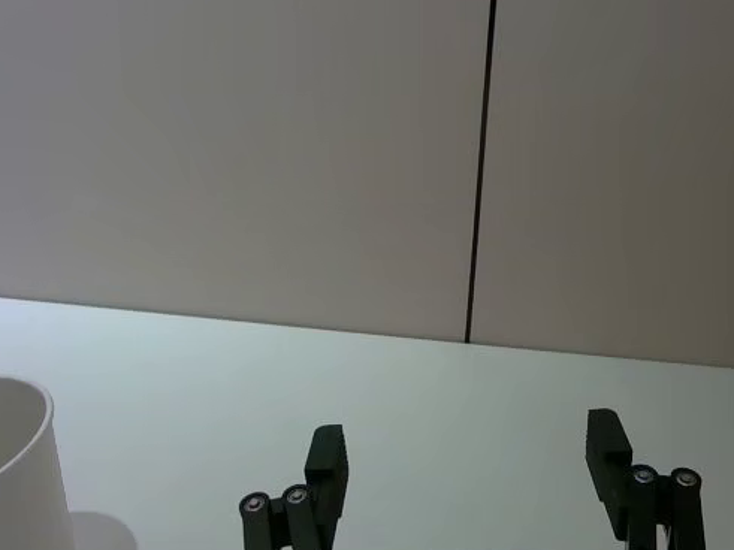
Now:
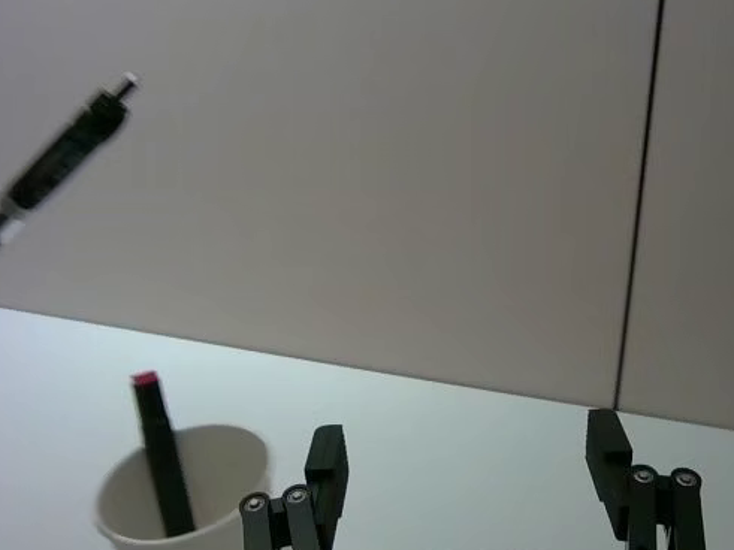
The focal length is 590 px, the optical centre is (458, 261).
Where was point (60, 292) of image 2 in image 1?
out of view
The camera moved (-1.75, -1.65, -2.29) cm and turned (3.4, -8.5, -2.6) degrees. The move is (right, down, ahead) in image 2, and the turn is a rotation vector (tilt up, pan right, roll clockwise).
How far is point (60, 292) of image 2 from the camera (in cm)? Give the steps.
Same point in image 1: out of view, so can't triangulate
Depth by eye ≈ 71.9 cm
